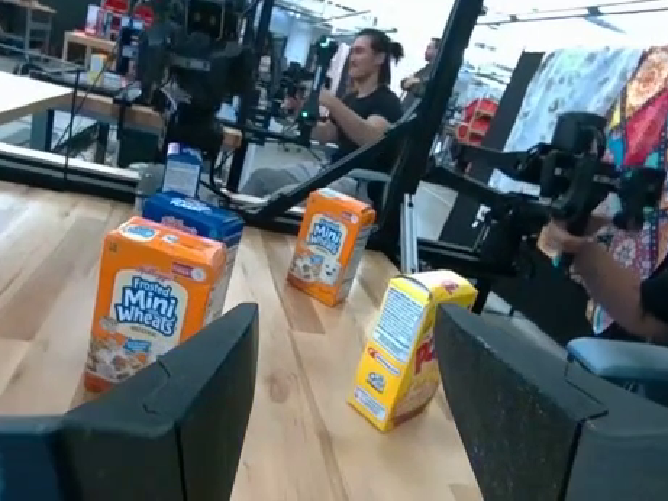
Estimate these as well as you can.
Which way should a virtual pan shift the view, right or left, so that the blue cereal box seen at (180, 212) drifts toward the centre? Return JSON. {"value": "left"}
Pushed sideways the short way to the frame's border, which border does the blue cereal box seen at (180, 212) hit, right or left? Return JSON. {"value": "left"}
